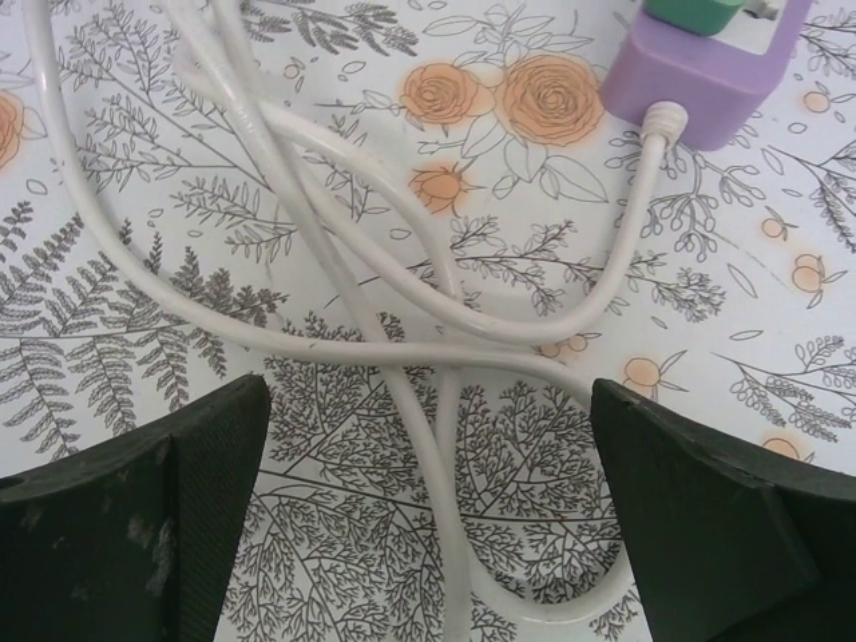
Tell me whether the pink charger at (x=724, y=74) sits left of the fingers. No.
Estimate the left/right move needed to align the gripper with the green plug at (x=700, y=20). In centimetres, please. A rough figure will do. 8 centimetres right.
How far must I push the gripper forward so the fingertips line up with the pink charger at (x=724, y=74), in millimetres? 82 millimetres.
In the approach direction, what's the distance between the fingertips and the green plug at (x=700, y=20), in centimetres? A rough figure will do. 9 centimetres.
